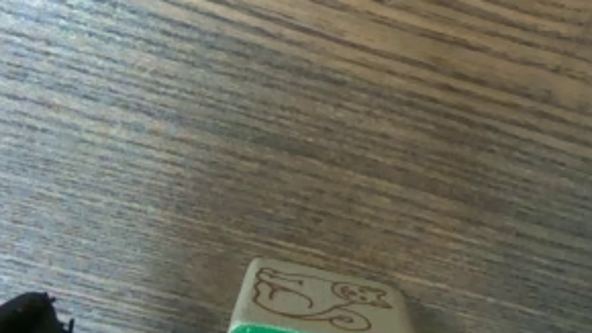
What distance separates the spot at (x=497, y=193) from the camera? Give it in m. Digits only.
0.126
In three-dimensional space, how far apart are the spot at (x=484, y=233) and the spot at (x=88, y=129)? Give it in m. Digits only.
0.077
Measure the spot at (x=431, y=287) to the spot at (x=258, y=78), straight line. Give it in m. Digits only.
0.052
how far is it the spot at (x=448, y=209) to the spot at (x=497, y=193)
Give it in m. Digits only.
0.010
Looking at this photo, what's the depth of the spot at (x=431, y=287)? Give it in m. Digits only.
0.130
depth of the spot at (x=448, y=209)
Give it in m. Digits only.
0.127
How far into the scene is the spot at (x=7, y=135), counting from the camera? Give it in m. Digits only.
0.129
